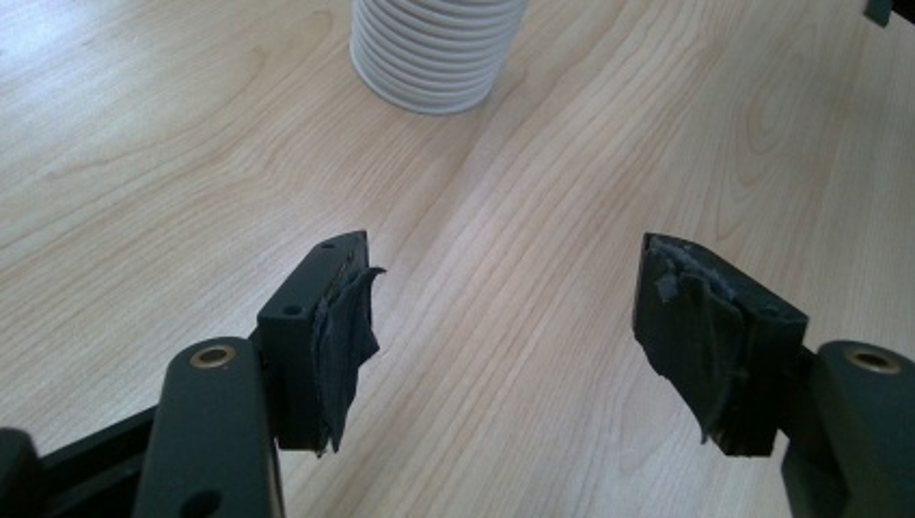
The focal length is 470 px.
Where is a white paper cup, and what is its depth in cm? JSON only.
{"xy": [430, 46], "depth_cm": 18.6}
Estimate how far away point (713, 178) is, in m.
0.248
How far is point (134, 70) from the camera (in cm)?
19.0
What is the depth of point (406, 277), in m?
0.180
